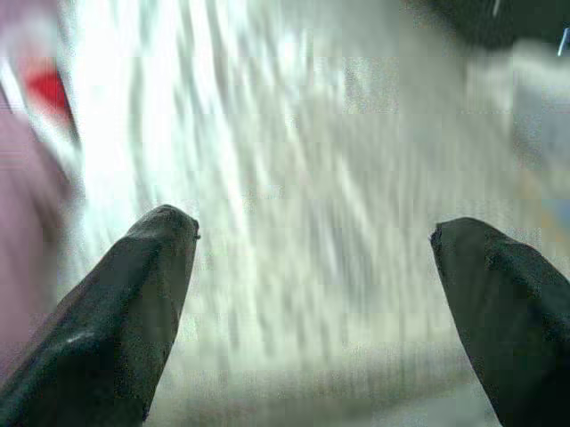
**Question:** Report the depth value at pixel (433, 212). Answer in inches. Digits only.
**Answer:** 14.7

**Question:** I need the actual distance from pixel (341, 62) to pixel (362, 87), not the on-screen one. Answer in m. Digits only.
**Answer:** 0.057

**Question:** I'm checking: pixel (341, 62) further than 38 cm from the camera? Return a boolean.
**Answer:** True

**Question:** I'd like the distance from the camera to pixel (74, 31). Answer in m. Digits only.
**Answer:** 0.286

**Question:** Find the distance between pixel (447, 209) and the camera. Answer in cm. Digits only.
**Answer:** 39.3

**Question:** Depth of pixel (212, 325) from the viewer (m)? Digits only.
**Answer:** 0.190

